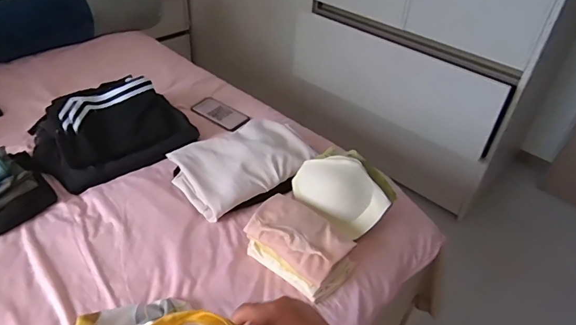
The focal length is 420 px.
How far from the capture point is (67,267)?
0.733 m

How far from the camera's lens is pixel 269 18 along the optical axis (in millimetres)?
2055

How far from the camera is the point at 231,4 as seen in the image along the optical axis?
83.85 inches

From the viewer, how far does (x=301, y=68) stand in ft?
5.651

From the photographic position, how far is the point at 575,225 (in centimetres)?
161.0

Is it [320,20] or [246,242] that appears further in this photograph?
[320,20]

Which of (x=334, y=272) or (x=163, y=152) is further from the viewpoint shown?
(x=163, y=152)

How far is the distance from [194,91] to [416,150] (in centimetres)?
80.1

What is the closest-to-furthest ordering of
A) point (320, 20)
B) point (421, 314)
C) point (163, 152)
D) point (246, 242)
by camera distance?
1. point (246, 242)
2. point (163, 152)
3. point (421, 314)
4. point (320, 20)

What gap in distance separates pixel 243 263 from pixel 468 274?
2.017 feet

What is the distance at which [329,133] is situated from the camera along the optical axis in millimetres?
1764

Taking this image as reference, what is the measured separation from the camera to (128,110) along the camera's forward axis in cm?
96.8

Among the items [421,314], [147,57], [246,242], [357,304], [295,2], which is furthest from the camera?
[295,2]

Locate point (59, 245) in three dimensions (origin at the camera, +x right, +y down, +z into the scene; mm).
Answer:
(-419, 152, 766)

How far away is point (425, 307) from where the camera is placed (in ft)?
3.603

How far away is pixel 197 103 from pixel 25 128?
1.443 ft

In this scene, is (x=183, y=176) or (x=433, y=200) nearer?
(x=183, y=176)

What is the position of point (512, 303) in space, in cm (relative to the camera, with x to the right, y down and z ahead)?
(55.4, 34.8, 104.4)

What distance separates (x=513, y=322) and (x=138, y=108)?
3.438ft

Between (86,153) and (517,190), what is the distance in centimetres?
152.6

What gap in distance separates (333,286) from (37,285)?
0.501 meters

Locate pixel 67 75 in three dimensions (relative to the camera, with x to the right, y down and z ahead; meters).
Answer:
(-0.653, -0.257, 1.236)

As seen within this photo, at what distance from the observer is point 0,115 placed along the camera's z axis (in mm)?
1115
